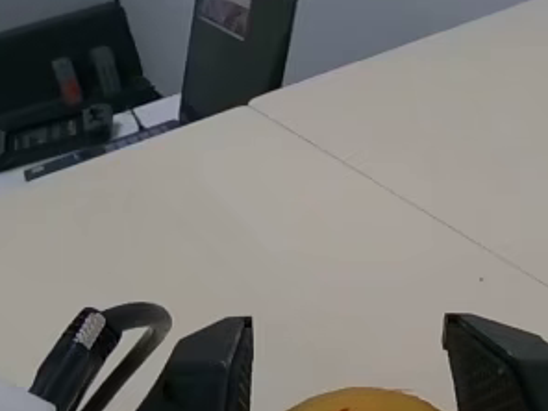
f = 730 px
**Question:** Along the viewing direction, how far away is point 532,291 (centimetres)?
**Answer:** 35.7 cm

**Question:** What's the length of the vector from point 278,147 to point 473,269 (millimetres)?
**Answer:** 228 mm

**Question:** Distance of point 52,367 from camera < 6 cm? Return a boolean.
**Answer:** False

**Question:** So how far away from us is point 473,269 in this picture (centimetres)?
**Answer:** 38.2 cm

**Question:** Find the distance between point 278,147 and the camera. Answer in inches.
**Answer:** 22.5 in

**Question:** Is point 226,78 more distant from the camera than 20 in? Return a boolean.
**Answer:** True

